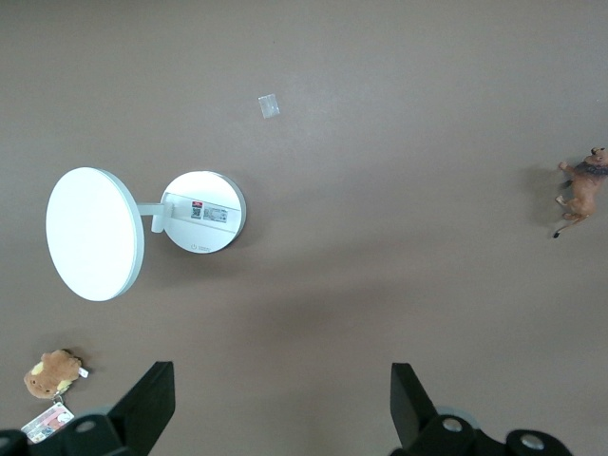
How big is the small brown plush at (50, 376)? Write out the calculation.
Actual span ≈ 8.4 cm
Opposite edges: (32, 395), (72, 355)
Apparent span = √((72 − 32)² + (395 − 355)²) = 57 px
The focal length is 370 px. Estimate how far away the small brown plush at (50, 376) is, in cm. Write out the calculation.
Distance from the camera = focal length × actual span / apparent span = 370 × 8.4 / 57 = 54.5 cm
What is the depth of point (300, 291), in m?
0.573
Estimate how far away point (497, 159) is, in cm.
53.5
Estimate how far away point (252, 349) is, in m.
0.590
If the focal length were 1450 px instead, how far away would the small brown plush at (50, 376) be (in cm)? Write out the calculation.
Distance from the camera = focal length × actual span / apparent span = 1450 × 8.4 / 57 = 213.7 cm
